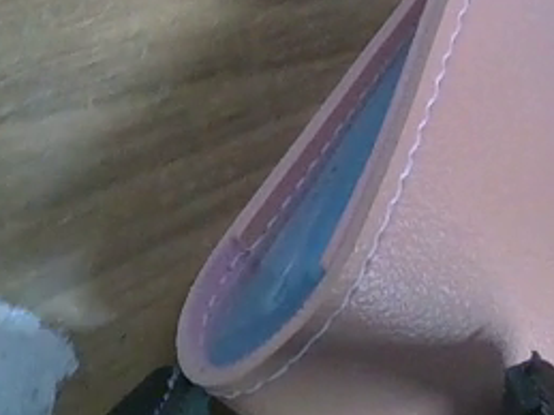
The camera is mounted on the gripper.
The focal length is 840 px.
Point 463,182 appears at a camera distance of 9.1 cm.
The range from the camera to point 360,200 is 8.4 cm.
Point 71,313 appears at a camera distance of 9.3 cm.
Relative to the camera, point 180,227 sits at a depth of 10.0 cm.
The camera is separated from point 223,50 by 10.0 cm.
